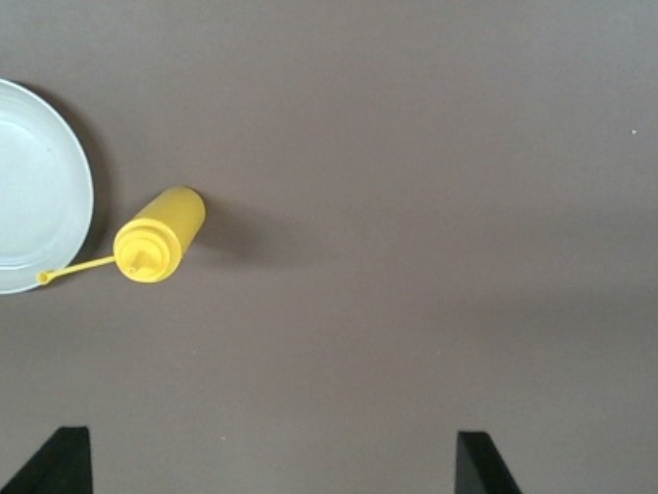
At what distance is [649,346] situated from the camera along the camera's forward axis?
606mm

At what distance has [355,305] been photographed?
59.6 centimetres

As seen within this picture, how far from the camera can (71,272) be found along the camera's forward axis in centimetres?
59.2

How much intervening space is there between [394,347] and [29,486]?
502 mm

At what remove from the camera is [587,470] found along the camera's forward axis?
0.642 metres

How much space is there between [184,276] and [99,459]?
22.1 centimetres

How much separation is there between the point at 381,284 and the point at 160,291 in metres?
0.210

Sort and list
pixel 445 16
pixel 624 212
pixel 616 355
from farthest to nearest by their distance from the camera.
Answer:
pixel 616 355 → pixel 624 212 → pixel 445 16

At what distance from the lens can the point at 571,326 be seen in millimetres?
601

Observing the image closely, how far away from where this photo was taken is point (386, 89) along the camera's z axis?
54.2cm

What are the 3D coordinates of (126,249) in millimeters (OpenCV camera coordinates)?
(-140, 1, 429)

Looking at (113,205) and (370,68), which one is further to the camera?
(113,205)

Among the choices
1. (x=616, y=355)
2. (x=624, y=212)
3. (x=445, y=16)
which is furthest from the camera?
(x=616, y=355)

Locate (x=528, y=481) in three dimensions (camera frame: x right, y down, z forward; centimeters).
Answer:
(20.2, 23.8, 64.6)

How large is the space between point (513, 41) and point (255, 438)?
44.9 cm

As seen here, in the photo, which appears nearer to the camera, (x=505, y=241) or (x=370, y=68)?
(x=370, y=68)

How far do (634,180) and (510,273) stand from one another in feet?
0.455

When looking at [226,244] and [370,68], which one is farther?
[226,244]

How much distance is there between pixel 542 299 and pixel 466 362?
0.094m

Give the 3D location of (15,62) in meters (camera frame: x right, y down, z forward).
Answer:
(-0.279, -0.164, 0.540)

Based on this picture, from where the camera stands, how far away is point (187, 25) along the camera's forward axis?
1.740 ft

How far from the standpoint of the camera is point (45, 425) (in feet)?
2.083

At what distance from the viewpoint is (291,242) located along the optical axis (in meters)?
0.580
